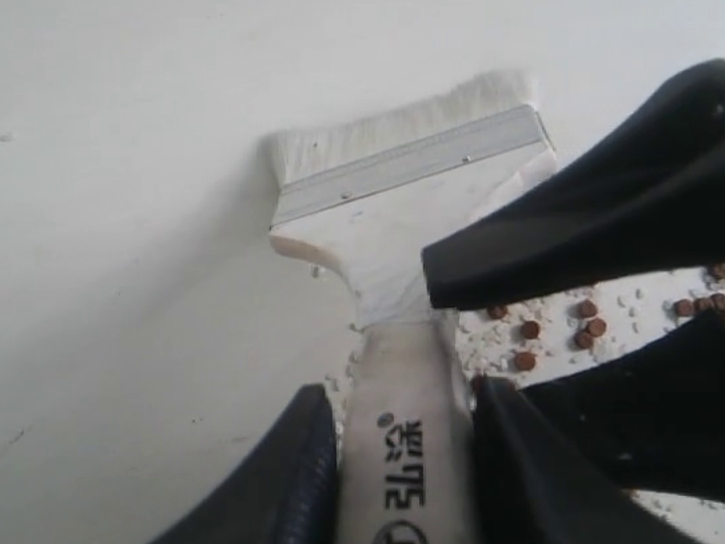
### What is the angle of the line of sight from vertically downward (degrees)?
11

